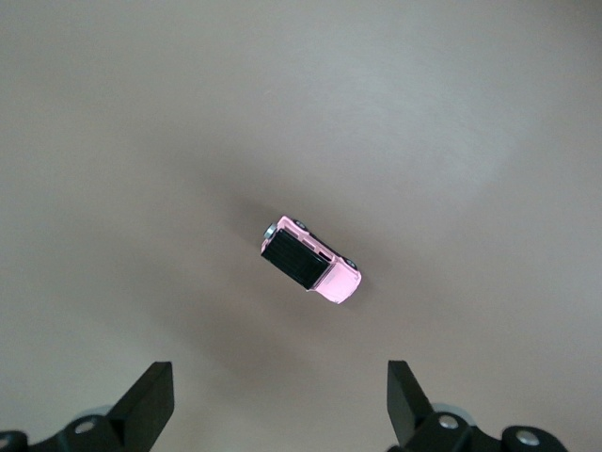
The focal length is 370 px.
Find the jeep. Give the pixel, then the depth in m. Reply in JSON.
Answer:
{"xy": [310, 259], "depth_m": 0.415}

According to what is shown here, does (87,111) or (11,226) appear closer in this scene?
(87,111)

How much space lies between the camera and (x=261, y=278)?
48.2 cm

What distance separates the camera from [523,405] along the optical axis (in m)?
0.488

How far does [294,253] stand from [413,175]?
0.552 ft

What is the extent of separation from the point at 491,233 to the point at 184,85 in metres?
0.409

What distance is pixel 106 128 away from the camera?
1.487ft

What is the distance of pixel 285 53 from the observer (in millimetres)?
413

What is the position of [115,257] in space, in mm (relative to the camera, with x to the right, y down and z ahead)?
(-257, 37, 494)

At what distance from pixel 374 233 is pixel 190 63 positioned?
299mm

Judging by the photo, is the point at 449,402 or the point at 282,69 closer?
the point at 282,69

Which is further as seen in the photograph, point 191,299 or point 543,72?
point 191,299

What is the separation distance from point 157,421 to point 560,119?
1.553 feet

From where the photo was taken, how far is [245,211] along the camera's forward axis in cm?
46.2

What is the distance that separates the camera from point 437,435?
98mm

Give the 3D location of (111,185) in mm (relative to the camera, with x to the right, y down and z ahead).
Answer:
(-250, -58, 470)

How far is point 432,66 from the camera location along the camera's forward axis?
40.2 cm

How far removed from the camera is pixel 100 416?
10.8 centimetres
